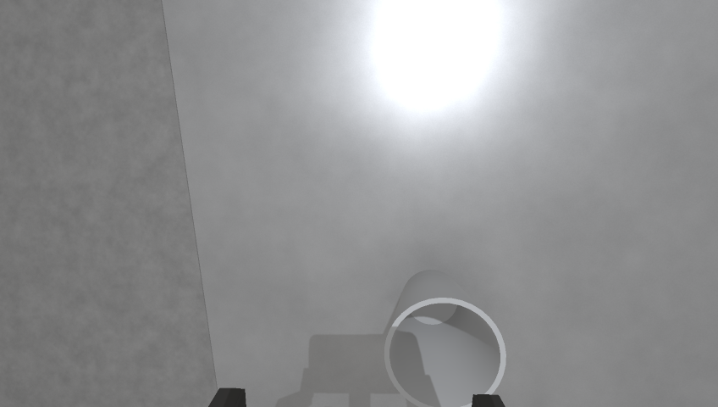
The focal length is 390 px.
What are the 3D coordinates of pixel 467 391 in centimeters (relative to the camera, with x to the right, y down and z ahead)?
(6.3, 10.9, 22.8)

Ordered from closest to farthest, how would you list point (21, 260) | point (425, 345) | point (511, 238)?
point (425, 345) → point (511, 238) → point (21, 260)

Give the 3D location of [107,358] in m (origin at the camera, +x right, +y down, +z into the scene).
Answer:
(-0.893, 0.548, 1.394)

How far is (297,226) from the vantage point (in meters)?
0.324

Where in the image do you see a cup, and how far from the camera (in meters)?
(442, 344), 0.284 meters

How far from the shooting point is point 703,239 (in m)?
0.290

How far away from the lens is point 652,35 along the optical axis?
283mm

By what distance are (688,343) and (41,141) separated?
5.688 feet

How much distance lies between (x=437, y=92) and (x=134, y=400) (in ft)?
5.237

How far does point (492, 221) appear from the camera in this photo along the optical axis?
306 millimetres

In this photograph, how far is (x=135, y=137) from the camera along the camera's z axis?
1313 mm

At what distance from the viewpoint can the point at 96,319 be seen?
138.6 cm

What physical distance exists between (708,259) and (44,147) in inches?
67.92

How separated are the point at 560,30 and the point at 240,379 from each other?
37.8cm

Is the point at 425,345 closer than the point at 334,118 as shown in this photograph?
Yes

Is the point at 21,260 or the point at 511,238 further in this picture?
the point at 21,260

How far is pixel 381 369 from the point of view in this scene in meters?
0.326

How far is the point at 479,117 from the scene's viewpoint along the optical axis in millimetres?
300
